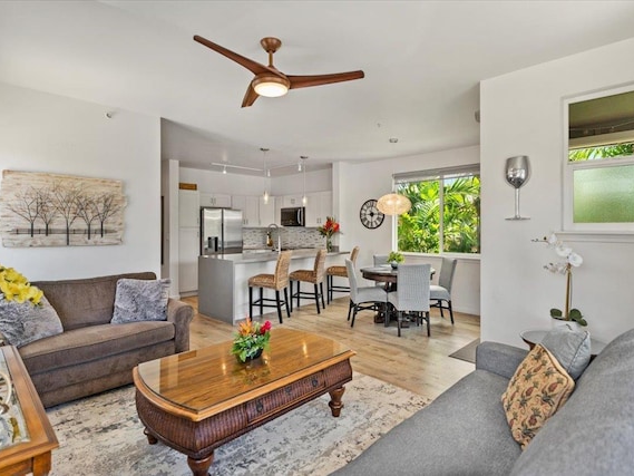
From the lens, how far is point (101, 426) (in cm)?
238

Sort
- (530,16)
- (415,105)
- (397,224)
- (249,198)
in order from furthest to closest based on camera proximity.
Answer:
(249,198) → (397,224) → (415,105) → (530,16)

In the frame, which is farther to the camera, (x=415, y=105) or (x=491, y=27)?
(x=415, y=105)

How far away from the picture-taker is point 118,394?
114 inches

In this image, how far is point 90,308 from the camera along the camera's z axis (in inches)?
130

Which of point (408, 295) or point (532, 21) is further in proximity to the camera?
point (408, 295)

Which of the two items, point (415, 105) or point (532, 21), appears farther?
point (415, 105)

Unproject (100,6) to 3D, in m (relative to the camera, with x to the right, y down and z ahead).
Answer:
(-1.33, -1.42, 2.18)

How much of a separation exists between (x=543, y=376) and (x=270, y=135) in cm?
449

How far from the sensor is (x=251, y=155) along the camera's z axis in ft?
21.3

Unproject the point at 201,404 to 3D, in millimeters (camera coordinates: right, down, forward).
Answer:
(-560, 803, 1717)

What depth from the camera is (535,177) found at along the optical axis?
119 inches

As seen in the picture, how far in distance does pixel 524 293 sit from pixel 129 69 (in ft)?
12.8

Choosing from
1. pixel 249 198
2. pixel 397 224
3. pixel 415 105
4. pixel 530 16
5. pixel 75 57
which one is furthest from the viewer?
pixel 249 198

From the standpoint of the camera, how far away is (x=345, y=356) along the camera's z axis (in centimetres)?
246

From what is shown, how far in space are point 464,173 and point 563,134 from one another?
2949 millimetres

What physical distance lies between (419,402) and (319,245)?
5655mm

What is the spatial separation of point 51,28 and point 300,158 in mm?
4644

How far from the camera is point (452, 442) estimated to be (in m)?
1.40

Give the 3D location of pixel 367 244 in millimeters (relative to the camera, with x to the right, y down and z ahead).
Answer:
(1003, 133, 7103)

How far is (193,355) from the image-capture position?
2.44 m

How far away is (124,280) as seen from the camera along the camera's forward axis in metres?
3.50

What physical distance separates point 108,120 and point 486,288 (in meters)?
4.30
